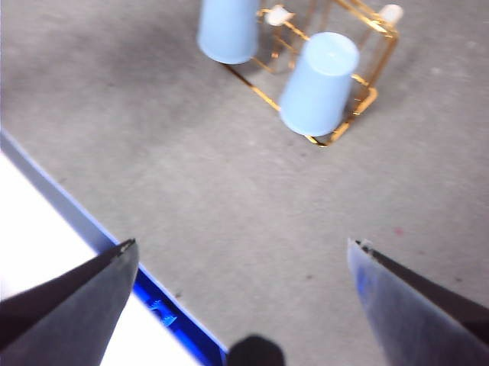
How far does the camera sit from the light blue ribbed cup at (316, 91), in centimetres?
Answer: Roughly 37.4 cm from the viewpoint.
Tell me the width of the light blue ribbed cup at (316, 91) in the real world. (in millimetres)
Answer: 70 mm
